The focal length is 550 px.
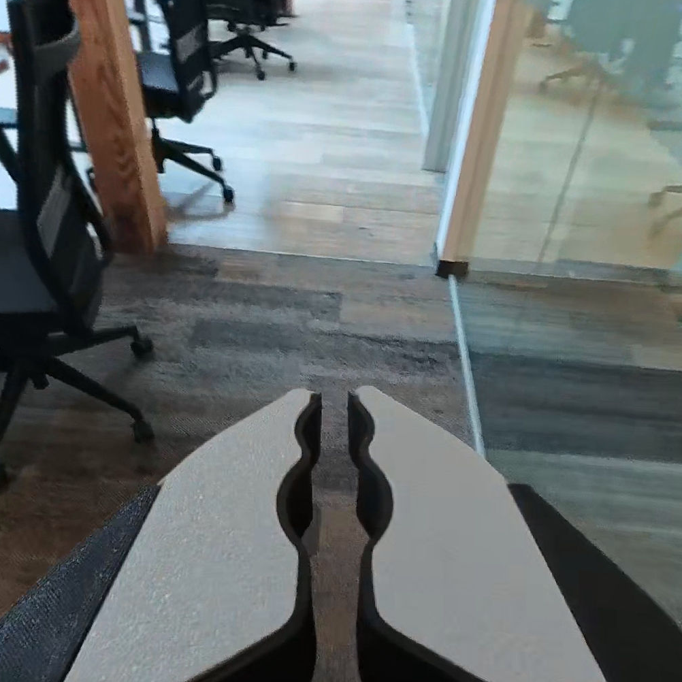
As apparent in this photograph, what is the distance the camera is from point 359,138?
12.014 feet

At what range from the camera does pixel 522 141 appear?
160.1 cm

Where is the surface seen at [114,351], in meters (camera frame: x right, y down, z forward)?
(-0.771, 0.055, 1.866)

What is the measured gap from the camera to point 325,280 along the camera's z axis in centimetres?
231.4

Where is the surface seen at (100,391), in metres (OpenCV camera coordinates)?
(-0.677, 0.154, 1.527)

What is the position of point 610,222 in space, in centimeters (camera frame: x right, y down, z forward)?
(45.5, -18.7, 98.1)

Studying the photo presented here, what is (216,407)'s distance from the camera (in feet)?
5.54

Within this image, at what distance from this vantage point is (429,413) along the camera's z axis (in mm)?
1726

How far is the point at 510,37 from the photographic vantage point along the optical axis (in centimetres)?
189.6

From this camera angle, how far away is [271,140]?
352.3cm

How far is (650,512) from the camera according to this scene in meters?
1.46

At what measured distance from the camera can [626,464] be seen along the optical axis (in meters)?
1.56
